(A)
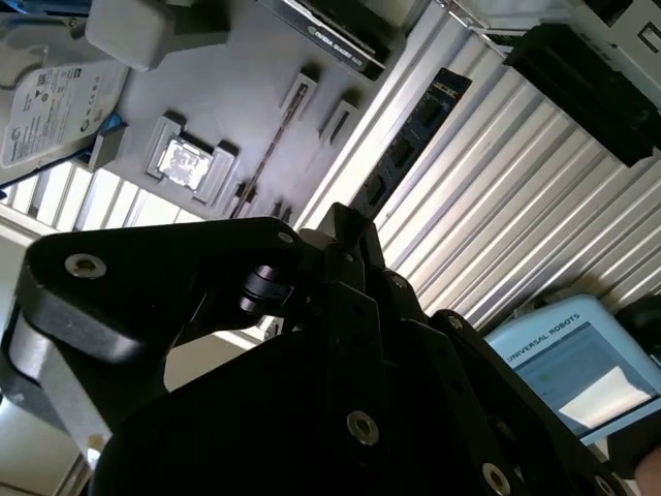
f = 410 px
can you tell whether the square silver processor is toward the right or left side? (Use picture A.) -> Left.
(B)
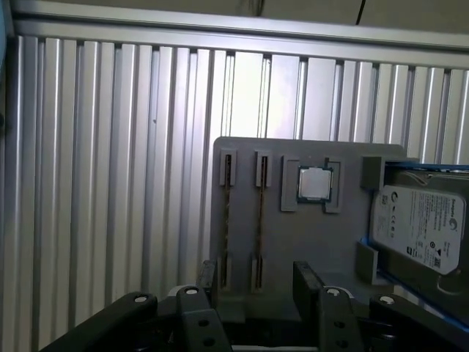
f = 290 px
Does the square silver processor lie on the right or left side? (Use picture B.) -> Right.
